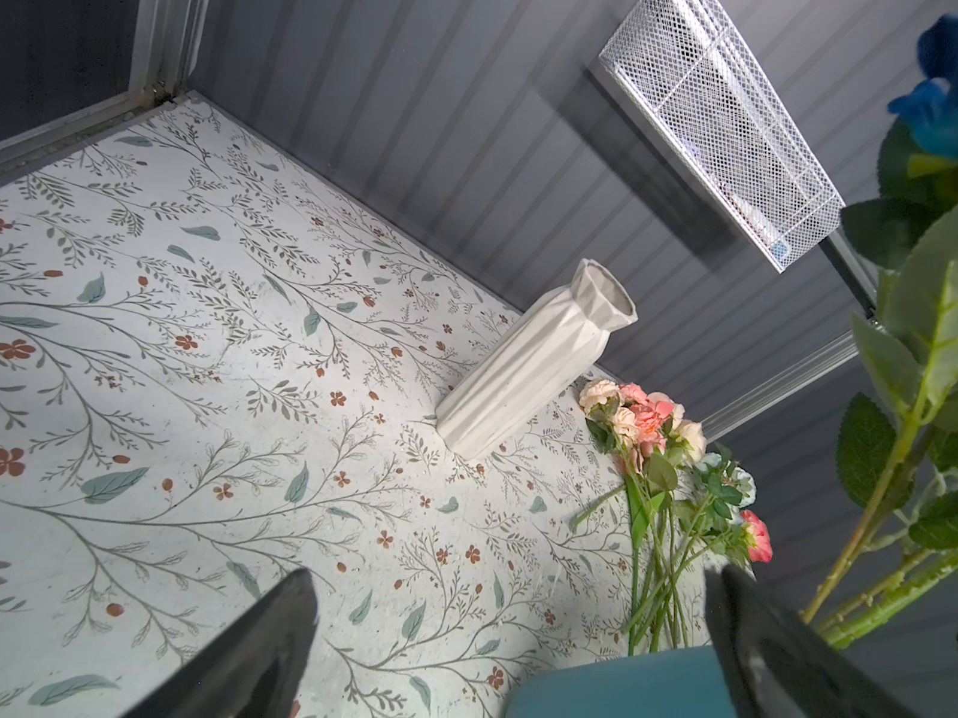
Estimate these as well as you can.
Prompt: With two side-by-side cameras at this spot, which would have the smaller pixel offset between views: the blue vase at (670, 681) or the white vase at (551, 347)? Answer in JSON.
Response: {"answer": "the white vase"}

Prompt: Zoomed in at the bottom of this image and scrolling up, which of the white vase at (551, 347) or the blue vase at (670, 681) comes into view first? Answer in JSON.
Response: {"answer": "the blue vase"}

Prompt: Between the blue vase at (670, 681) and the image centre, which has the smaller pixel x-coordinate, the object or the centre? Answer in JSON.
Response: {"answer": "the centre"}

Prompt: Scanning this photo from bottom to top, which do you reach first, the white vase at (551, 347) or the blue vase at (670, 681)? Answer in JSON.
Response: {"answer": "the blue vase"}

